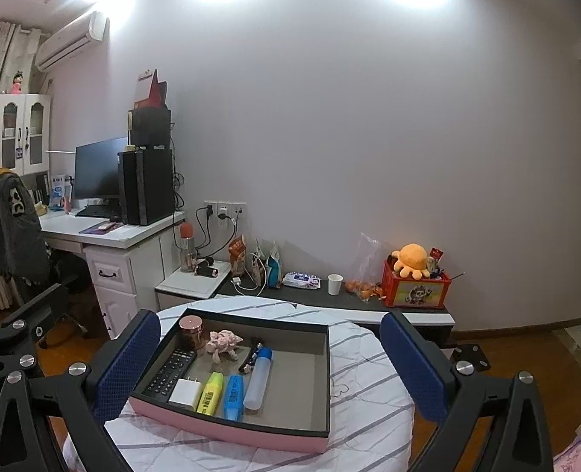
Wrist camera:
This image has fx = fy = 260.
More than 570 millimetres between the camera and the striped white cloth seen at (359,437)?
No
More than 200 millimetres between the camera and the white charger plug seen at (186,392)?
Yes
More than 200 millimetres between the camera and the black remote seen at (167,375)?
Yes
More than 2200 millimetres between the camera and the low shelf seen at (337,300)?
No
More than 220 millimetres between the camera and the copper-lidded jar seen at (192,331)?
Yes
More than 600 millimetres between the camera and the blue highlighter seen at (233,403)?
No
